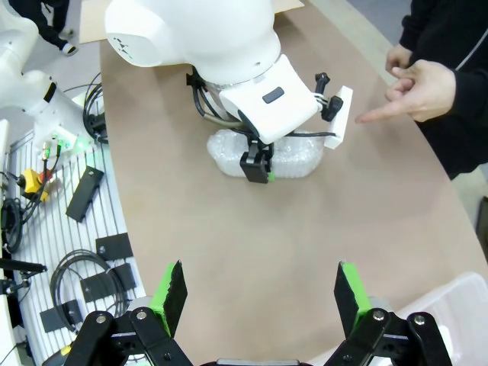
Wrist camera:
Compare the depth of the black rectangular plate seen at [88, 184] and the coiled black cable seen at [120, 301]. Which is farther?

the black rectangular plate

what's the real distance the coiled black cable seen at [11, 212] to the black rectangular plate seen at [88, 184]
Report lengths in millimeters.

311 mm

